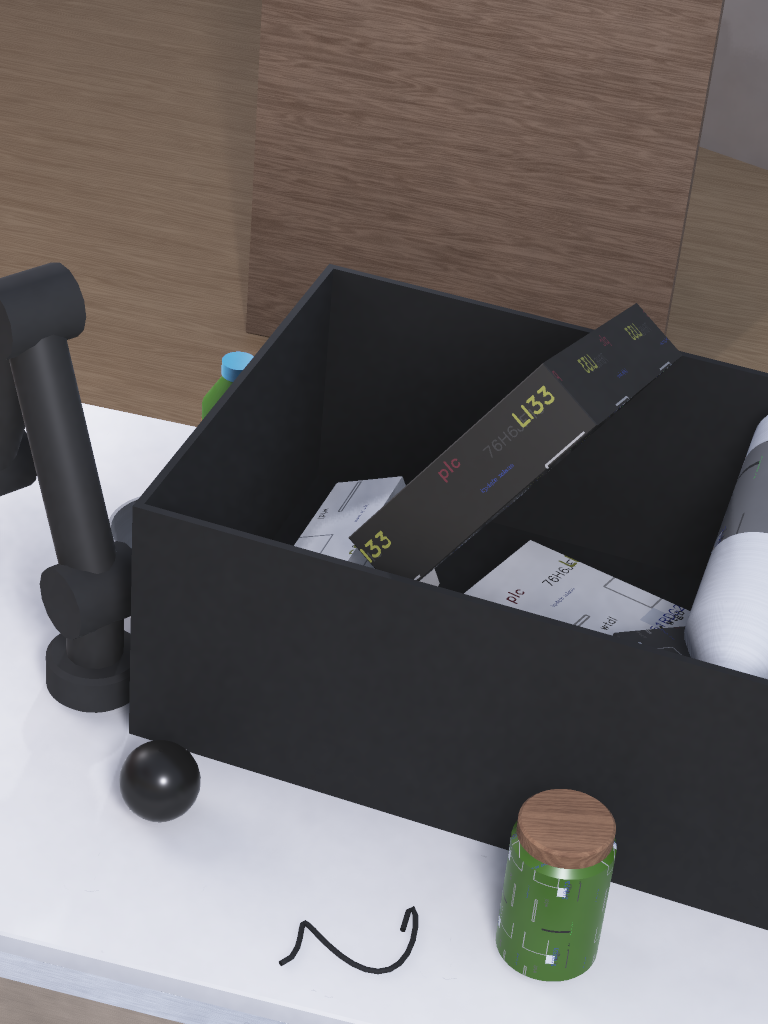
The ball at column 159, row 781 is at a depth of 1.65m.
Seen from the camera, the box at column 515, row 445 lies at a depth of 1.60m.
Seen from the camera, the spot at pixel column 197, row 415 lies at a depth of 3.75m.
